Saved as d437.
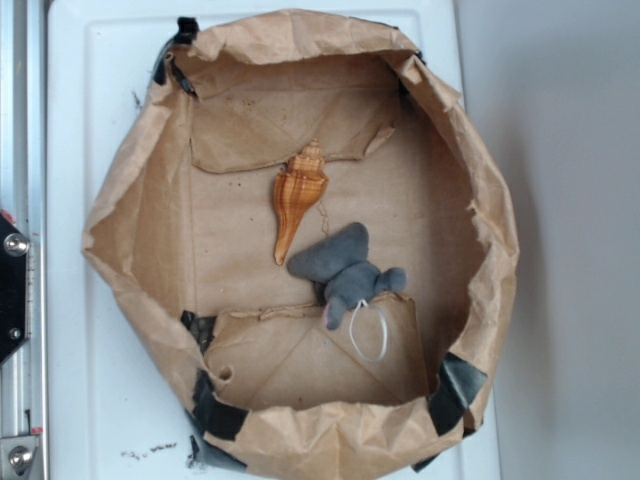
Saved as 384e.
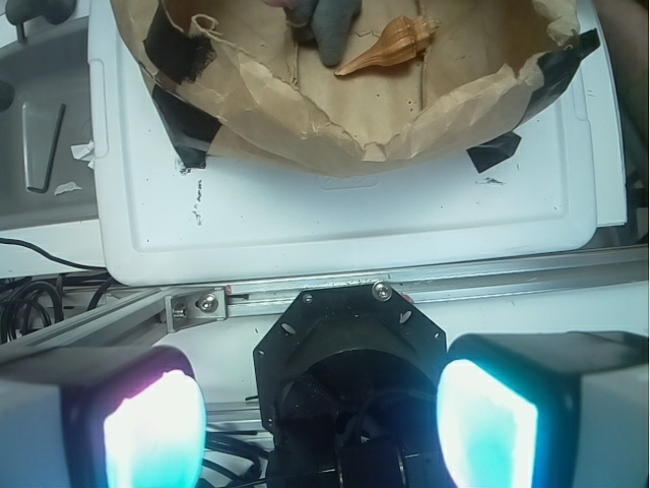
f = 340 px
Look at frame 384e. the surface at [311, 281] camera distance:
31.6 cm
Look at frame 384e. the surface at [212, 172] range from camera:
32.0 cm
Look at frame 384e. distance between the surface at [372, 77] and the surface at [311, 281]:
19.3 cm
